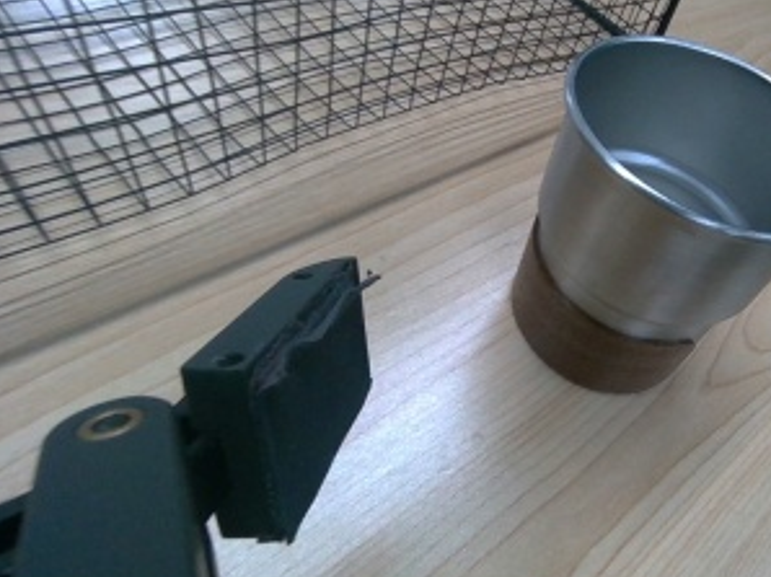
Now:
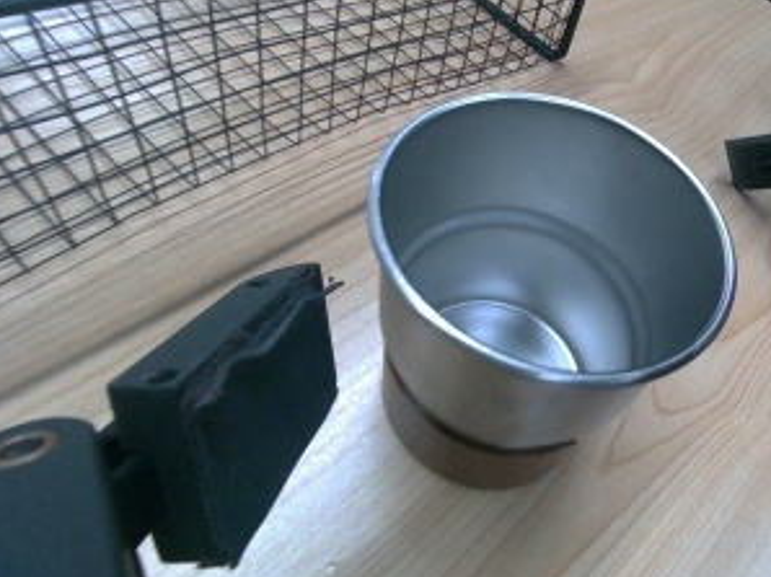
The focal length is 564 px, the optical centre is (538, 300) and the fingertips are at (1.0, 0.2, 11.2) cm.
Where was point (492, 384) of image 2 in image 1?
[664, 242]
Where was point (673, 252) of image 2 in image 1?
out of view
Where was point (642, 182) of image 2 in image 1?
[765, 123]
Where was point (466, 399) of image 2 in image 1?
[629, 269]
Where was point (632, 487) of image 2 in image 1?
[730, 407]
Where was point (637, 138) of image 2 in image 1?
[767, 84]
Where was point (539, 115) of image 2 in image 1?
[680, 59]
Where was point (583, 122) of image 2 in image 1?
[718, 69]
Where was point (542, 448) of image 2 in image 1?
[668, 342]
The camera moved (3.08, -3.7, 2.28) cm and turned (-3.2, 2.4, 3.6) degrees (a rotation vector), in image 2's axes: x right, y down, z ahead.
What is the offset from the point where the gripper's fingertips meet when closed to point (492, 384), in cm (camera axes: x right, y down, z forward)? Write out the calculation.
In image 1: (664, 242)
Lens distortion: small
Corrected for the turn = (664, 242) rotated by (3.2, -2.4, -3.6) degrees = (635, 204)
Parallax in y = 204 − 384 = -180 px
Pixels from centre = 204 − 300 = -96 px
Depth = (focal length × move down − pixels from centre × move ahead) / parallax = (564 × (-3.7) − (-96) × 2.28) / (-180) = (-2086.8 − (-218.88)) / (-180) = -1867.92 / (-180) = 10.4 cm
Right of the camera = (x − centre x) × depth / focal length = (492 − 538) × 10.4 / 564 = -0.8 cm
Down from the camera = (y − centre y) × depth / focal length = (384 − 300) × 10.4 / 564 = 1.5 cm
Offset = (right, down, depth) − fingertips = (-0.8, 1.5, 10.4) − (1.0, 0.2, 11.2) = (-1.8, 1.3, -0.8) cm
Would closing now pinch that exact spot? maybe
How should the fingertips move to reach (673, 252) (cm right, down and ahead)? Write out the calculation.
In image 1: out of view, so can't triangulate
Depth by eye ≈ 14.6 cm
Right of the camera = (x − centre x) × depth / focal length = (673 − 538) × 14.6 / 564 = 3.5 cm
Down from the camera = (y − centre y) × depth / focal length = (252 − 300) × 14.6 / 564 = -1.2 cm
Offset = (right, down, depth) − fingertips = (3.5, -1.2, 14.6) − (1.0, 0.2, 11.2) = (2.5, -1.4, 3.4) cm
Would closing now pinch that exact spot? no
